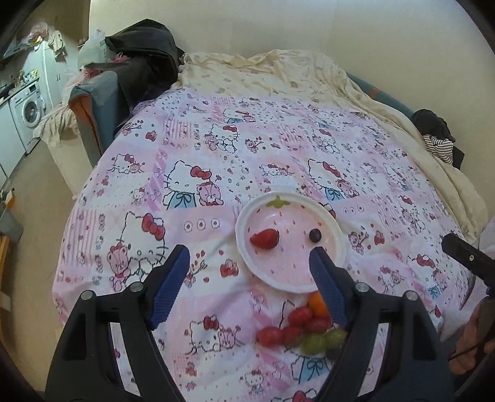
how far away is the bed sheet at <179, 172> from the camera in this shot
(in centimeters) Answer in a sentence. The camera sees the bed sheet at <179, 172> at a depth of 37.4 cm.
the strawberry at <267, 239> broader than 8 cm No
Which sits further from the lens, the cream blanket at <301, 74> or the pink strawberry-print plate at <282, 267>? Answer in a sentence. Looking at the pink strawberry-print plate at <282, 267> and the cream blanket at <301, 74>, the one further back is the cream blanket.
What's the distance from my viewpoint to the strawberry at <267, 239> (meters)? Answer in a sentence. In this image, the depth of the strawberry at <267, 239> is roughly 0.298 m.
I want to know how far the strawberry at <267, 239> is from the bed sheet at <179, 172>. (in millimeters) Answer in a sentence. The direct distance between the strawberry at <267, 239> and the bed sheet at <179, 172> works out to 223 mm.
